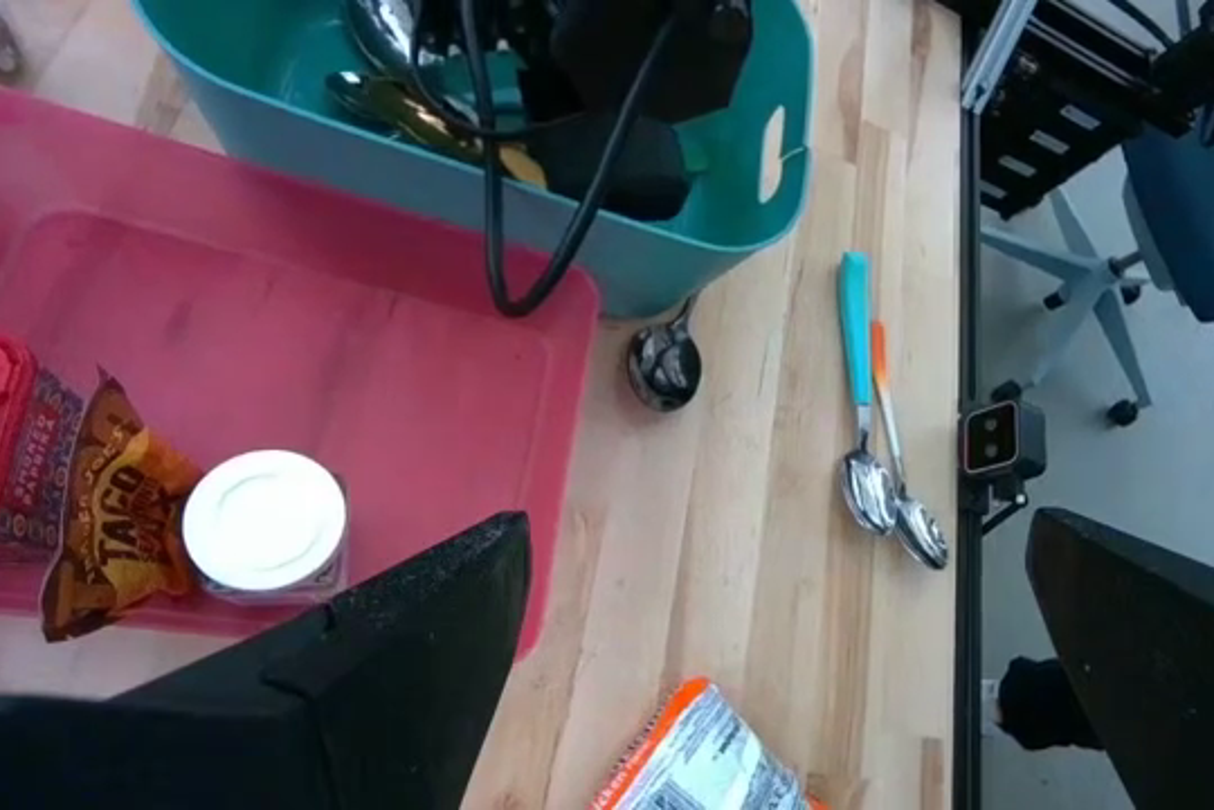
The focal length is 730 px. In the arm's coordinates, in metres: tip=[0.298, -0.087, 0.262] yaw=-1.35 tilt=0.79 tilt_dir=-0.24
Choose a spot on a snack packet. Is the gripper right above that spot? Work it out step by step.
Snack packet: pixel (104, 507)
Where the gripper would land: (504, 627)
Offset right in the picture ≈ -0.136 m
Offset up in the picture ≈ 0.026 m
Picture right, in the arm's axes = (cos(yaw), sin(yaw)) = (cos(-1.35), sin(-1.35)) = (0.219, -0.976)
Picture up, in the arm's axes = (-sin(yaw), cos(yaw)) = (0.976, 0.219)
Move = offset right · picture right + offset up · picture up = -0.136 · (0.219, -0.976) + 0.026 · (0.976, 0.219) = (-0.004, 0.138) m
New position = tip + move = (0.298, -0.087) + (-0.004, 0.138) = (0.294, 0.051) m
Distance to move = √((-0.004)² + 0.138²) = 0.138 m
Lined up (within 0.02 m)? 0.138 ≥ 0.02, so no
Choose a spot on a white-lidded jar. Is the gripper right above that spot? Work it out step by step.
White-lidded jar: pixel (268, 523)
Where the gripper would land: (504, 627)
Offset right in the picture ≈ -0.090 m
Offset up in the picture ≈ 0.023 m
Picture right, in the arm's axes = (cos(yaw), sin(yaw)) = (cos(-1.35), sin(-1.35)) = (0.219, -0.976)
Picture up, in the arm's axes = (-sin(yaw), cos(yaw)) = (0.976, 0.219)
Move = offset right · picture right + offset up · picture up = -0.090 · (0.219, -0.976) + 0.023 · (0.976, 0.219) = (0.003, 0.093) m
New position = tip + move = (0.298, -0.087) + (0.003, 0.093) = (0.301, 0.006) m
Distance to move = √(0.003² + 0.093²) = 0.093 m
Lined up (within 0.02 m)? 0.093 ≥ 0.02, so no
